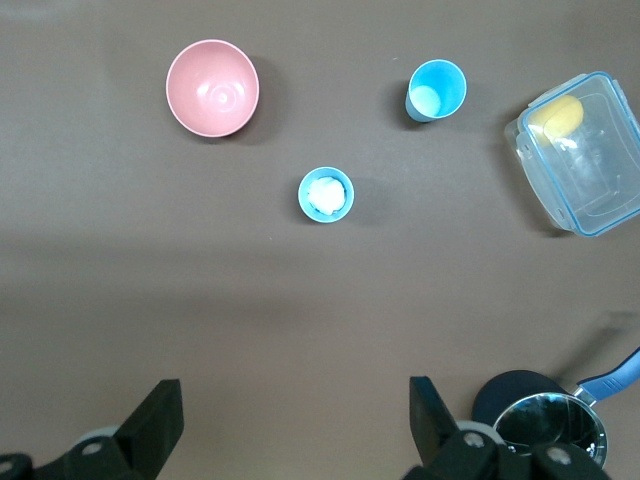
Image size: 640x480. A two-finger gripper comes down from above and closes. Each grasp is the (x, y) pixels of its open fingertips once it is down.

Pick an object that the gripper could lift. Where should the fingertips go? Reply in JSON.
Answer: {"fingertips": [[308, 220], [352, 179]]}

